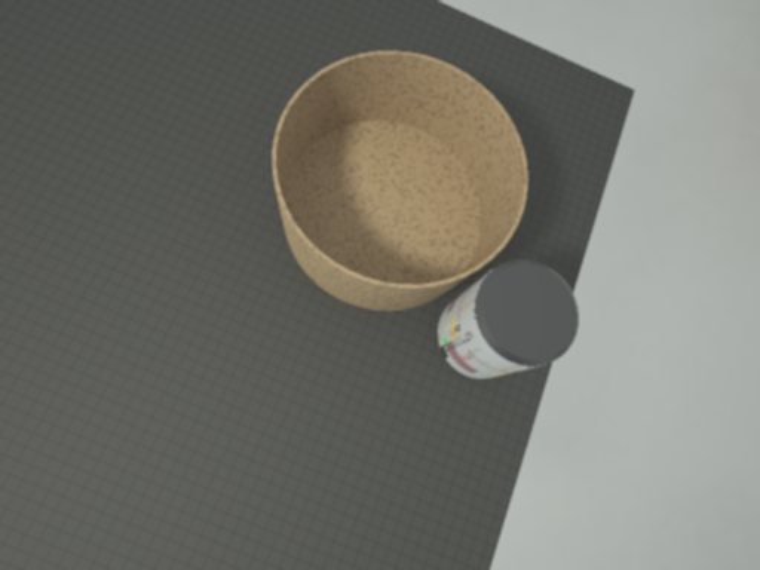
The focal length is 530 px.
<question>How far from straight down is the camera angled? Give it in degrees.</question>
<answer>17°.</answer>
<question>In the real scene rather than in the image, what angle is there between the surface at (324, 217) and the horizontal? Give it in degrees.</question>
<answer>0°.</answer>
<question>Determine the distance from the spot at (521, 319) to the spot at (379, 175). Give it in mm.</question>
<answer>198 mm.</answer>
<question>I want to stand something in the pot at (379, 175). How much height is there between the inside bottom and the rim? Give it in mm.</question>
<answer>88 mm.</answer>
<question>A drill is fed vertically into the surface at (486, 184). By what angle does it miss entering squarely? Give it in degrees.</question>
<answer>87°.</answer>
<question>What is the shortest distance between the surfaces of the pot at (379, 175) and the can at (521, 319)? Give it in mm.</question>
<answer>6 mm.</answer>
